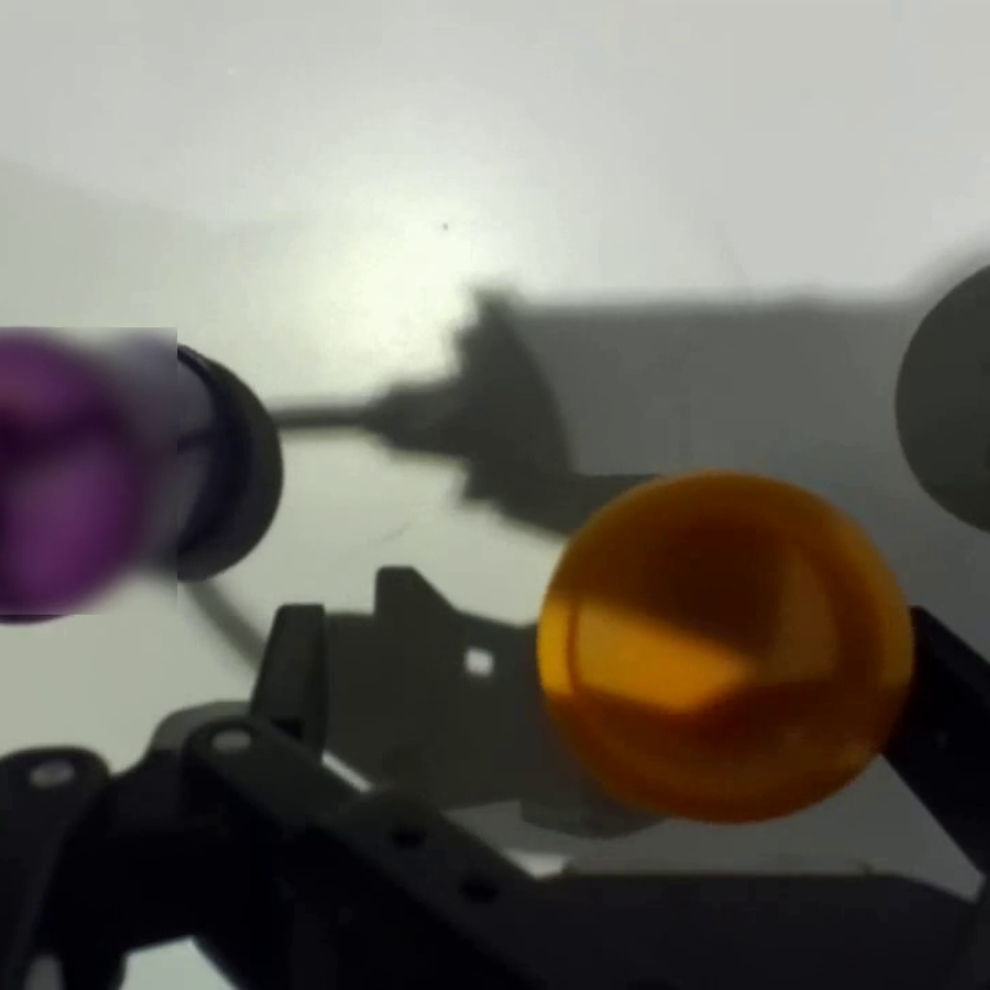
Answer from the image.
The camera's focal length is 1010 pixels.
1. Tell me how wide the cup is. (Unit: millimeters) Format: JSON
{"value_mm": 52}
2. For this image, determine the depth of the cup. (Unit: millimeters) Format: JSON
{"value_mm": 145}
